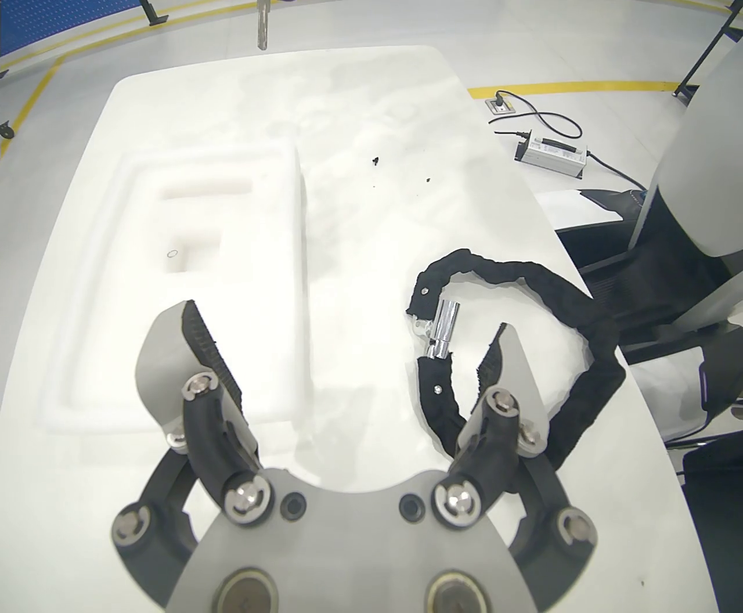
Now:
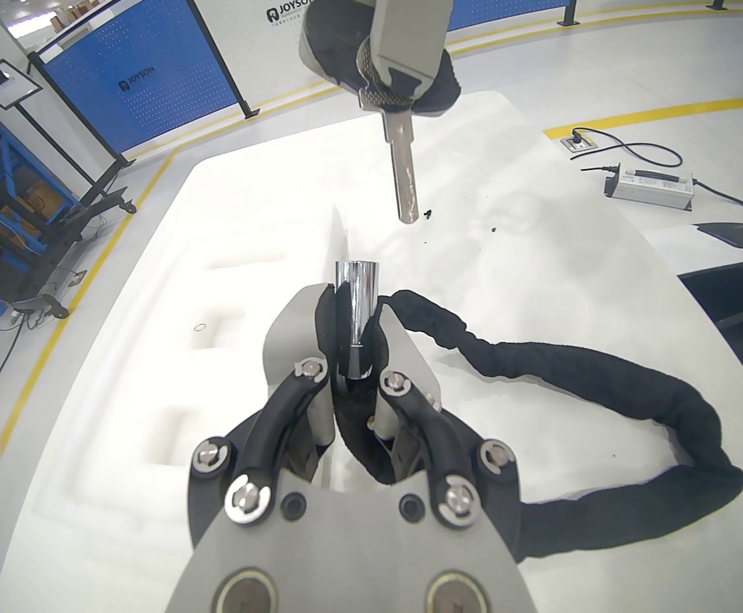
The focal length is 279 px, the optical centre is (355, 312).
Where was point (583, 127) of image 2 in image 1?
[505, 91]
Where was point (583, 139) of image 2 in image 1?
[504, 102]
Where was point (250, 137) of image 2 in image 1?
[158, 49]
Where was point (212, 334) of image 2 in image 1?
[182, 260]
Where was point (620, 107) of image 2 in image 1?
[539, 75]
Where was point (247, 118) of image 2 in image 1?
[152, 25]
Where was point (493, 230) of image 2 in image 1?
[428, 180]
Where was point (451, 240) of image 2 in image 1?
[396, 185]
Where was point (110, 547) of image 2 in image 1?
[110, 454]
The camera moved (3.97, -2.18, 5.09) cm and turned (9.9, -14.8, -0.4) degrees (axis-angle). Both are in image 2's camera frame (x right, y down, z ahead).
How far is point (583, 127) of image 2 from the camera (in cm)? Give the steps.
Same point in image 1: (505, 91)
Lens distortion: too large to triangulate
Estimated depth ~ 129.5 cm
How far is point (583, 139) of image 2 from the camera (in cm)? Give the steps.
Same point in image 1: (504, 102)
Lens distortion: too large to triangulate
Estimated depth ~ 125.0 cm
